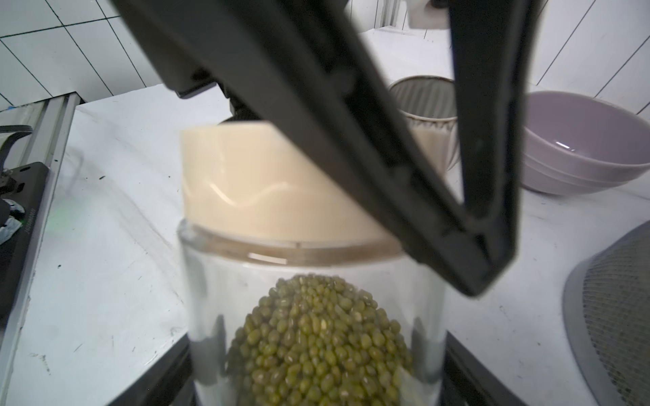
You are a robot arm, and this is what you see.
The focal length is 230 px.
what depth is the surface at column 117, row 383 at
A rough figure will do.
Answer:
16 cm.
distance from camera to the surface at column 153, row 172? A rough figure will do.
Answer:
29 cm.
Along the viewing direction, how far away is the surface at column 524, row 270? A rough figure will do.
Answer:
20 cm.
